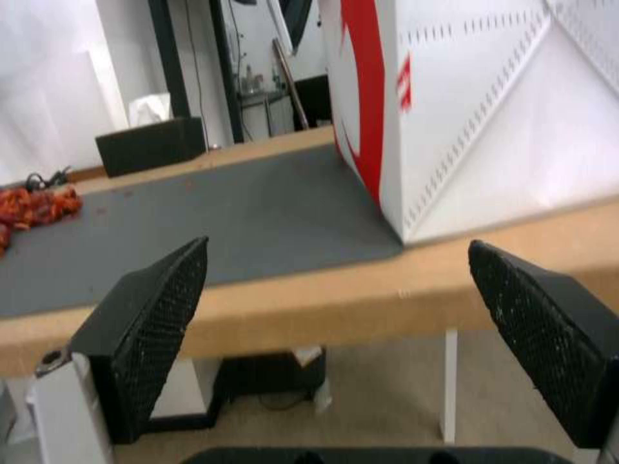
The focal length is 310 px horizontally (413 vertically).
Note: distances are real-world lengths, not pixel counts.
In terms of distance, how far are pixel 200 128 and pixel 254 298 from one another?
71.2 cm

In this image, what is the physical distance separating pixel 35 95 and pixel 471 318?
1101 millimetres

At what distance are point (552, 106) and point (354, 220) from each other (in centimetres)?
13.8

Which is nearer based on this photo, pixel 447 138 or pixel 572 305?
pixel 572 305

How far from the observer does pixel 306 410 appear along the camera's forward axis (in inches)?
45.15

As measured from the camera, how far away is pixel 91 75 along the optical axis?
780 millimetres

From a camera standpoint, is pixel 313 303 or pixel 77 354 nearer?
pixel 77 354

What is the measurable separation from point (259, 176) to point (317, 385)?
0.853 meters

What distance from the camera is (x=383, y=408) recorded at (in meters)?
1.096

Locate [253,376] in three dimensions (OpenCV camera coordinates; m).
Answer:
(-0.228, 0.418, 1.220)

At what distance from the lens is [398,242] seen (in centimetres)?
21.1

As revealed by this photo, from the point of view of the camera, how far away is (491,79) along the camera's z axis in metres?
0.175

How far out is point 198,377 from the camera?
3.691 feet

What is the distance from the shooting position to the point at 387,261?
196 mm

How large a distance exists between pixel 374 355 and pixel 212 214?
1102mm

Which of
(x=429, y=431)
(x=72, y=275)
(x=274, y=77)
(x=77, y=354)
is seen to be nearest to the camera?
(x=77, y=354)

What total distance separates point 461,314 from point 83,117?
98.1cm

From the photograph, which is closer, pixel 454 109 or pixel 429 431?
pixel 454 109

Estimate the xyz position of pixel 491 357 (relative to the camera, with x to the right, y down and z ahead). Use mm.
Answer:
(687, 354, 1189)

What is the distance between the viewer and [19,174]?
89.1 cm

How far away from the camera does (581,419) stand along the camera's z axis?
0.073m

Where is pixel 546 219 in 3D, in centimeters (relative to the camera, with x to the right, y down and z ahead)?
(15.1, -0.7, 19.9)

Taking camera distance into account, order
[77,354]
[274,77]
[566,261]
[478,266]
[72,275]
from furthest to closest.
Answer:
[274,77] > [72,275] > [566,261] > [478,266] > [77,354]
